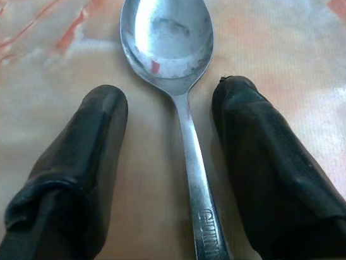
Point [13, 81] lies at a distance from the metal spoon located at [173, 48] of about 3.1 inches.
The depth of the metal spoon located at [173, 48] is 4.7 inches.
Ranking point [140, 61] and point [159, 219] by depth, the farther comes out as point [140, 61].
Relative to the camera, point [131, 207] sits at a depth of 3.4 inches.
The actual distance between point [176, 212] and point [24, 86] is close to 3.7 inches.
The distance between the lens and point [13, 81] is 4.8 inches.
